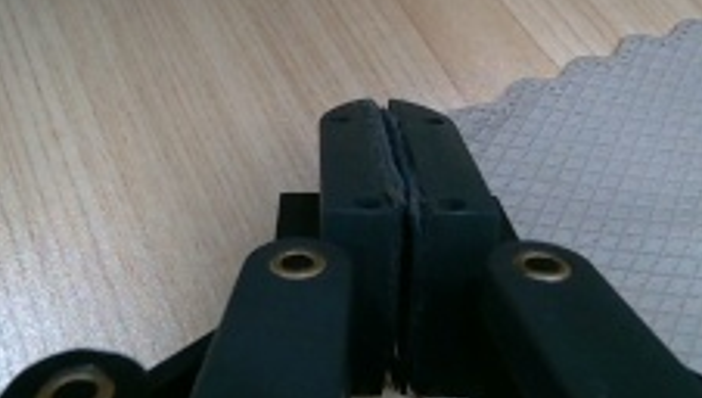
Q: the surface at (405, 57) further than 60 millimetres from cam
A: Yes
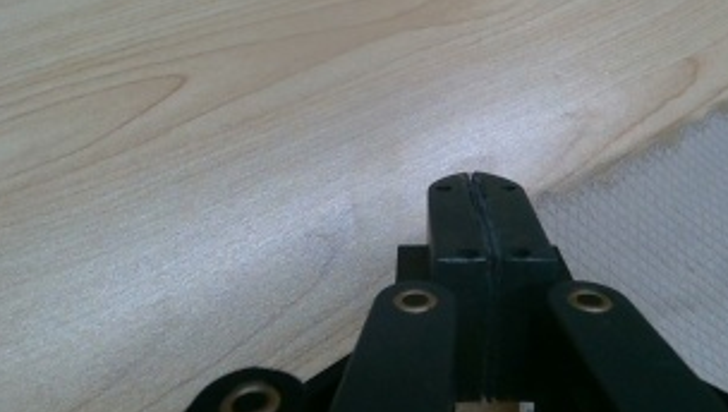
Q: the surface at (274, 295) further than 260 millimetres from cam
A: No
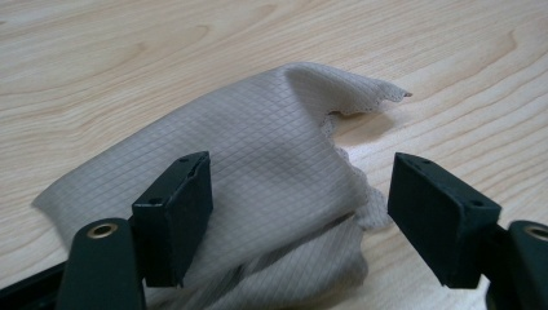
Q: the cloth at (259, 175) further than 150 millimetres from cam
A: No
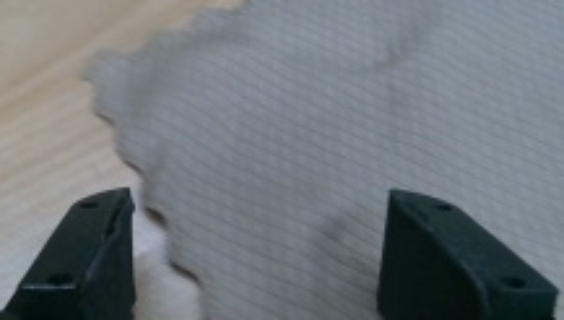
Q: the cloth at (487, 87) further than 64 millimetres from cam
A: Yes
